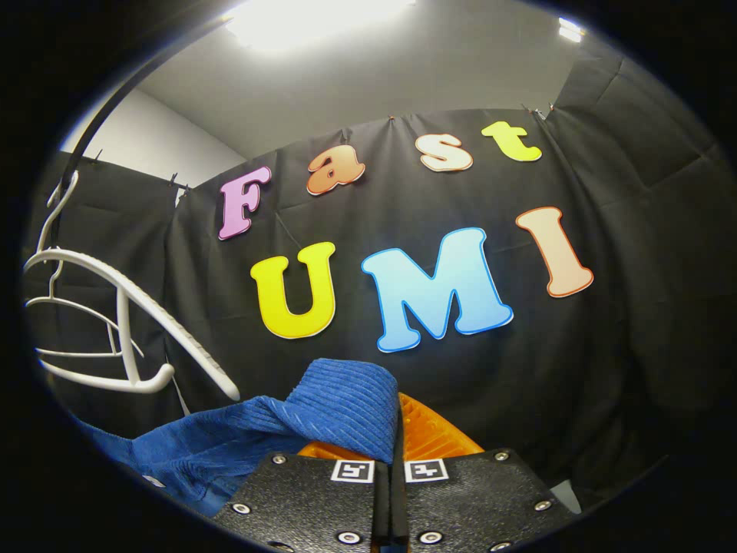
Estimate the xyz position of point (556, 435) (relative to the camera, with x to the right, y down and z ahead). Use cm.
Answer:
(59.9, 59.2, 45.2)

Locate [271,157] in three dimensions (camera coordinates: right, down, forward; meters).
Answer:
(-0.475, -0.645, 0.989)

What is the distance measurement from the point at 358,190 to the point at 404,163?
0.670 feet

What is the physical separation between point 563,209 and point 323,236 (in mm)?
853

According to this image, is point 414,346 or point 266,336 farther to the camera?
point 266,336

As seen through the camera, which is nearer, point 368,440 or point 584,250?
point 368,440

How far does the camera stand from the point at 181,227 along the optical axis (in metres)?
0.950

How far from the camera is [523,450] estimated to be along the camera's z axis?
1.467 feet

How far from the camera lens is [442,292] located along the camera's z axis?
65.4cm

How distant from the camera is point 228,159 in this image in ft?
6.959

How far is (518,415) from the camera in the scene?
19.23 inches

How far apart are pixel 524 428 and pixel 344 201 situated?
102.4 centimetres

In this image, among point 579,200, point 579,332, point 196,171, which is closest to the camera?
point 579,332

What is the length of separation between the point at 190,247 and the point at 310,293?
683mm

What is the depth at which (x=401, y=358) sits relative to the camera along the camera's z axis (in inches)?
24.75

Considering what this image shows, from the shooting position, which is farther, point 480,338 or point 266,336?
point 266,336

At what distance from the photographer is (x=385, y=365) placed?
633 millimetres

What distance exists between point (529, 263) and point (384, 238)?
45.2 cm

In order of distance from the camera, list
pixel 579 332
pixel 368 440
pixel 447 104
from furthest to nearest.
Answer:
1. pixel 447 104
2. pixel 579 332
3. pixel 368 440

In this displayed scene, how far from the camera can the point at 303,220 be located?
86.2 centimetres

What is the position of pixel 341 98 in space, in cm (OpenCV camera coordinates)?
(-32.9, -205.9, 188.7)

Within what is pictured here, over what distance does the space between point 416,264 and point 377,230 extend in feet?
0.596

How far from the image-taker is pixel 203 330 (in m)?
0.780
